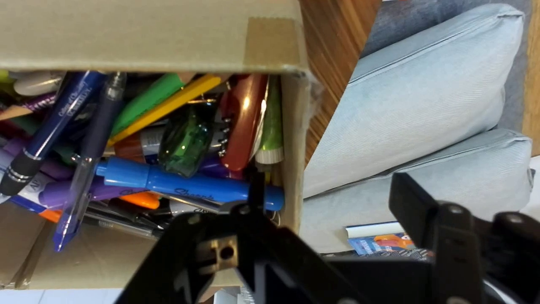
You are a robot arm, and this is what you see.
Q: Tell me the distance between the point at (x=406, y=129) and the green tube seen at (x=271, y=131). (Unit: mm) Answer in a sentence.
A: The direct distance between the point at (x=406, y=129) and the green tube seen at (x=271, y=131) works out to 544 mm.
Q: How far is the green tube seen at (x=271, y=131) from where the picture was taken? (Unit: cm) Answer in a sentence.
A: The green tube seen at (x=271, y=131) has a depth from the camera of 18.9 cm.
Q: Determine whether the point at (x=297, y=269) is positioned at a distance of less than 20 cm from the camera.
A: Yes
